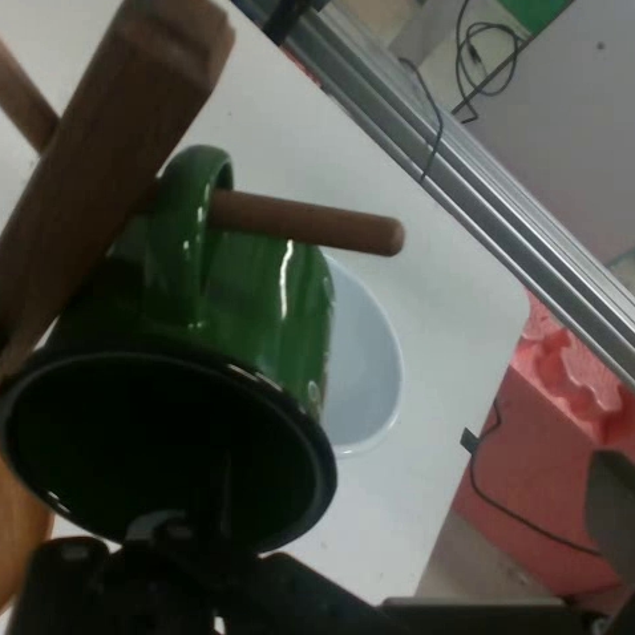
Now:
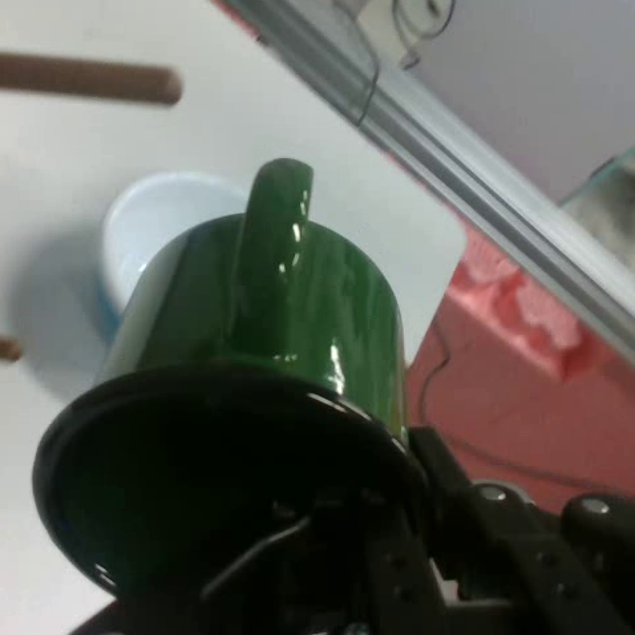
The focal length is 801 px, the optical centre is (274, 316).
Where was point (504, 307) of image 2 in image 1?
[546, 366]
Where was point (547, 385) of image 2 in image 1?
[587, 449]
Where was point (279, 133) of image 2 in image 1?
[352, 193]
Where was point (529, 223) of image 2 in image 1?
[584, 288]
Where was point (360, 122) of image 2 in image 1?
[423, 179]
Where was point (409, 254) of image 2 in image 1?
[477, 321]
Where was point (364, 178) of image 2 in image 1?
[433, 241]
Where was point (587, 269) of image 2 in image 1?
out of view
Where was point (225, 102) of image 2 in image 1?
[301, 160]
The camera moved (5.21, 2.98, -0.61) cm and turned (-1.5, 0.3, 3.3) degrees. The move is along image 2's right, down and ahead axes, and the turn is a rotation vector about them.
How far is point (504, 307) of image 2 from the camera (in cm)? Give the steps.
Same point in image 1: (546, 366)
Lens distortion: small
With the camera's turn undone = (546, 366) rotated by (1.5, -0.3, -3.3) degrees = (543, 329)
Disparity in x = 543 - 504 = 39 px
Pixels from centre = 543 - 274 = 269 px
Depth = (focal length * move right - pixels from centre * move ahead) / disparity = (801 * 5.21 - 269 * (-0.61)) / 39 = (4173.21 - (-164.09)) / 39 = 4337.3 / 39 = 111.2 cm
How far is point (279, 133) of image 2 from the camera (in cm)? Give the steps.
Same point in image 1: (352, 193)
Lens distortion: small
With the camera's turn undone = (352, 193) rotated by (1.5, -0.3, -3.3) degrees = (340, 167)
Disparity in x = 340 - 279 = 61 px
Pixels from centre = 340 - 274 = 66 px
Depth = (focal length * move right - pixels from centre * move ahead) / disparity = (801 * 5.21 - 66 * (-0.61)) / 61 = (4173.21 - (-40.26)) / 61 = 4213.47 / 61 = 69.1 cm
